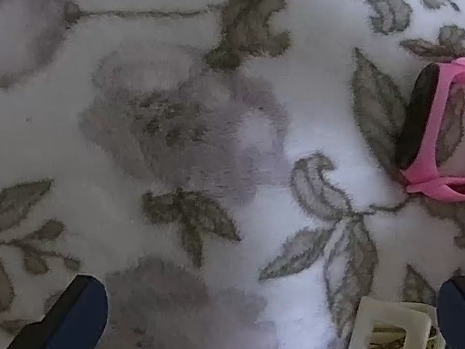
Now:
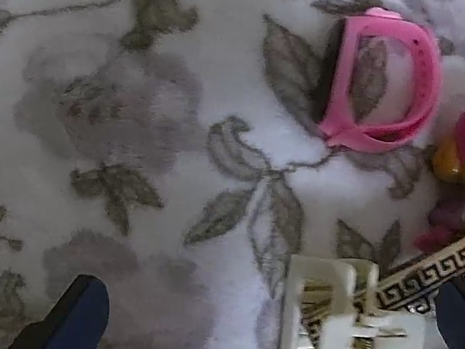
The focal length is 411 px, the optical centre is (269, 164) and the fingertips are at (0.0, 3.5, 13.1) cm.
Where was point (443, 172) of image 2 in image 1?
out of view
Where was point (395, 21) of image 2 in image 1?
out of view
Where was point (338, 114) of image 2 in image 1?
[425, 162]
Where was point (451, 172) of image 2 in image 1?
out of view
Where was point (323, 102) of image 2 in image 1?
[413, 149]
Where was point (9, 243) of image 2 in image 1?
[65, 262]
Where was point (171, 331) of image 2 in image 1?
out of view
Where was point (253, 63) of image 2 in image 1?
[342, 99]
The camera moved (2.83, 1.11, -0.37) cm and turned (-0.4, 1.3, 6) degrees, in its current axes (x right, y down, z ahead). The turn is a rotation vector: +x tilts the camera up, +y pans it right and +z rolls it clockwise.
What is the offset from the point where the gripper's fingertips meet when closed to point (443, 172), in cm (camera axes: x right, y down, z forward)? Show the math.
In image 1: out of view, so can't triangulate
Depth by eye: about 15.9 cm
Right of the camera: about 7.2 cm
Down from the camera: about 0.3 cm
Offset = (right, down, depth) - fingertips = (7.2, 0.3, 15.9) - (0.0, 3.5, 13.1) = (7.2, -3.2, 2.8) cm
Would closing now pinch that exact spot? no
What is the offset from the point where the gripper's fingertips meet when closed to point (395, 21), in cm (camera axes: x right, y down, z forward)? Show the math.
In image 1: out of view, so can't triangulate
Depth by eye: about 16.0 cm
Right of the camera: about 5.3 cm
Down from the camera: about -6.0 cm
Offset = (right, down, depth) - fingertips = (5.3, -6.0, 16.0) - (0.0, 3.5, 13.1) = (5.3, -9.5, 2.9) cm
Would closing now pinch that exact spot? no
